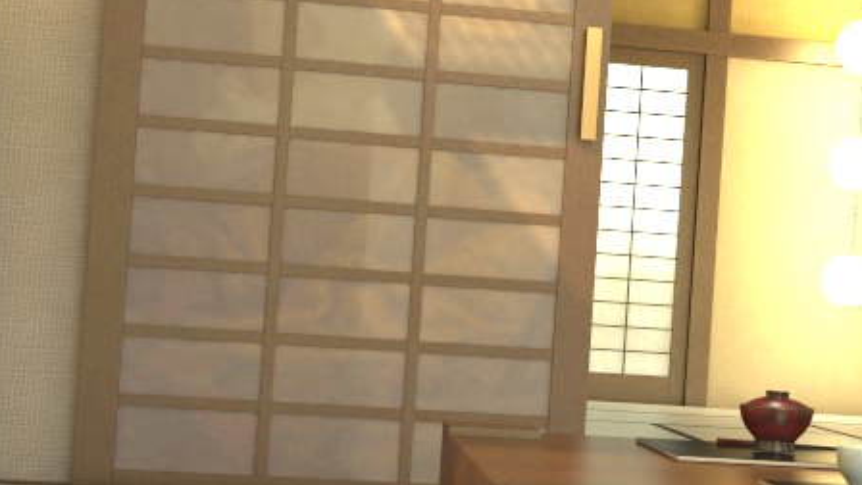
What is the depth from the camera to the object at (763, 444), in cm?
243.1
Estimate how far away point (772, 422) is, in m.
2.26
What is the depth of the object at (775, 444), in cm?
241.8
